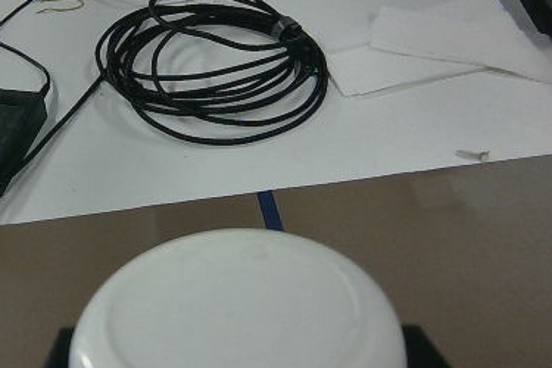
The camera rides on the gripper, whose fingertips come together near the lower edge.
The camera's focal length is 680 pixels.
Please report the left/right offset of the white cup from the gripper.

Left by 0.4 cm

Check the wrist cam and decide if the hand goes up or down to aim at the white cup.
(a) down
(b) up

(b)

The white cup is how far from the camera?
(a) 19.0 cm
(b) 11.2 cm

(b)

